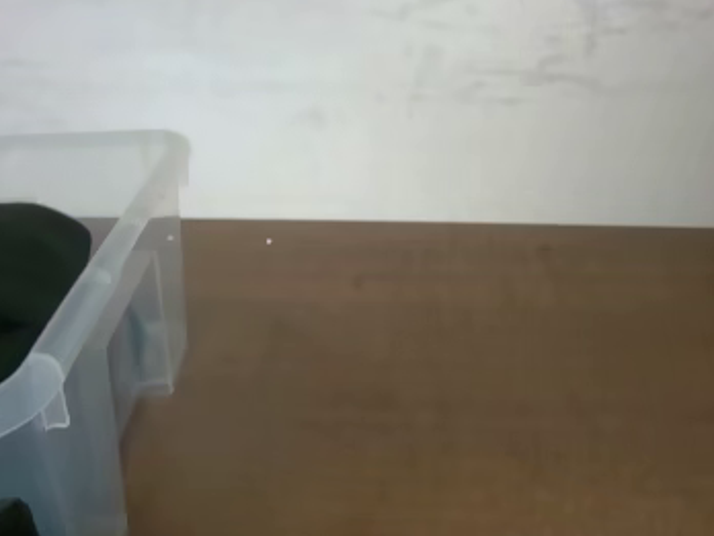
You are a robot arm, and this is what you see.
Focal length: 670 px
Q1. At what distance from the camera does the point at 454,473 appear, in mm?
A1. 342 mm

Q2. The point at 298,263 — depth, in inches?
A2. 22.0 in

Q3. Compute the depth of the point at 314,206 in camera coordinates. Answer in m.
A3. 0.636 m

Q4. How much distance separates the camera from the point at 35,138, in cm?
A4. 40.1 cm

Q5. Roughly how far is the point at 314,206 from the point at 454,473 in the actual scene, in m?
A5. 0.349 m

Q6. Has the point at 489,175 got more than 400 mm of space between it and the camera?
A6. yep

